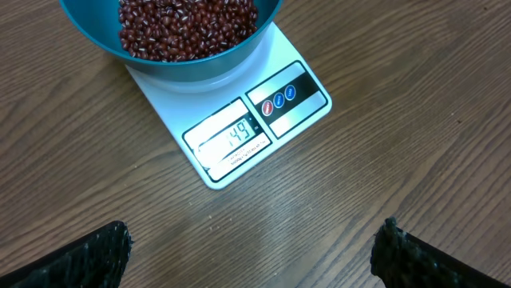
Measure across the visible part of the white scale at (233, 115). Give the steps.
Actual size ≈ 14.9 cm
Edge pixels: (170, 131), (292, 46)
Size in pixels = √((292 − 170)² + (131 − 46)²) = 149 px
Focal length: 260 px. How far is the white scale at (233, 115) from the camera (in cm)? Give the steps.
Depth = focal length × actual size / size in pixels = 260 × 14.9 / 149 = 26.0 cm
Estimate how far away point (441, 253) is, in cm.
7.1
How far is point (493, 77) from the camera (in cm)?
30.3
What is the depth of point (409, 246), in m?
0.079
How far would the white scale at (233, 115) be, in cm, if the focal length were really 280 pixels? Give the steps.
Depth = focal length × actual size / size in pixels = 280 × 14.9 / 149 = 28.0 cm
